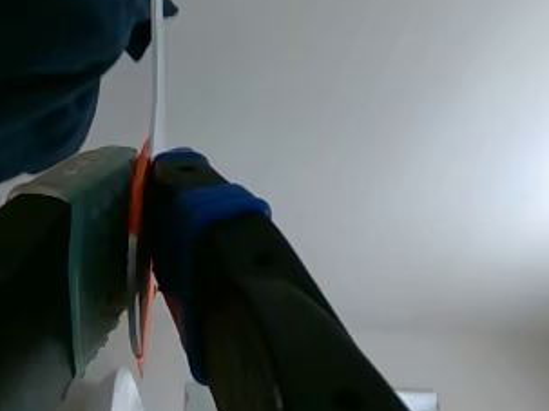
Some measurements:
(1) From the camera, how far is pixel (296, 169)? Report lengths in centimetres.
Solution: 174.4
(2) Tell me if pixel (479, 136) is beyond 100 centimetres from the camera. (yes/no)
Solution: Yes.
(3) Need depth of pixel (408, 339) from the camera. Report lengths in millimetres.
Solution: 2776
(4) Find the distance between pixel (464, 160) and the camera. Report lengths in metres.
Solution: 1.699
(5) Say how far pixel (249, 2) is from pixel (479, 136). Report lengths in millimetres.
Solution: 651
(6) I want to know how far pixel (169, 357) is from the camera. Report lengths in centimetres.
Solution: 275.6
